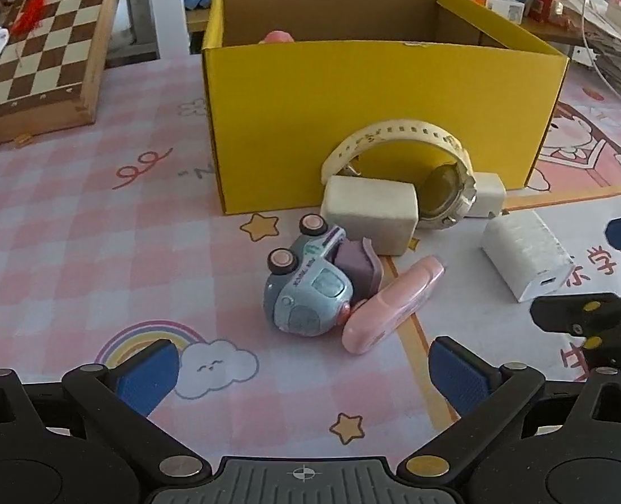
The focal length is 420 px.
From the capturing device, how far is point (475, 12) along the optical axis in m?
0.32

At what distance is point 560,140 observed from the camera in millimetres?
376

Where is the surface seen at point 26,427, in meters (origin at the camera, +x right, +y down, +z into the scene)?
(-0.054, 0.034, 0.062)

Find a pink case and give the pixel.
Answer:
[391, 306]

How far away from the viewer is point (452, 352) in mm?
121

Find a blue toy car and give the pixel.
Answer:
(307, 283)

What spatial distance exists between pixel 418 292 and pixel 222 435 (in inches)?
4.74

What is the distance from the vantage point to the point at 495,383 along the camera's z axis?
9.6 centimetres

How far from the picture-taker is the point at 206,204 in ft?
0.95

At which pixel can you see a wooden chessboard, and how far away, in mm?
(51, 43), 350 mm

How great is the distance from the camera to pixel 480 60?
22.0cm

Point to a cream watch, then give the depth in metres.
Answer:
[417, 157], 0.255 metres

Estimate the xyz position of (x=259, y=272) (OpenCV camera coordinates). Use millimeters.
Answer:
(-30, 12, 248)

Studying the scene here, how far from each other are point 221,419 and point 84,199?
208 millimetres

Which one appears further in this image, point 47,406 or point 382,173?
point 382,173

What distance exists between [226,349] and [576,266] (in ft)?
0.79

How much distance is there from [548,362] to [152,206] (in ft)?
0.91

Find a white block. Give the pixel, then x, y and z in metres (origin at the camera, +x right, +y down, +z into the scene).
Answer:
(370, 213), at (0.033, -0.021, 0.229)

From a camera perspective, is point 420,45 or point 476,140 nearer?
point 420,45

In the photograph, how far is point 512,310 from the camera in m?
0.23

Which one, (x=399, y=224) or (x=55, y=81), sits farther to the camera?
(x=55, y=81)

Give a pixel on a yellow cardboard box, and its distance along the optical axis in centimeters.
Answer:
(361,85), 22.4 centimeters

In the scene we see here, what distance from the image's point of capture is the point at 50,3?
0.37 metres
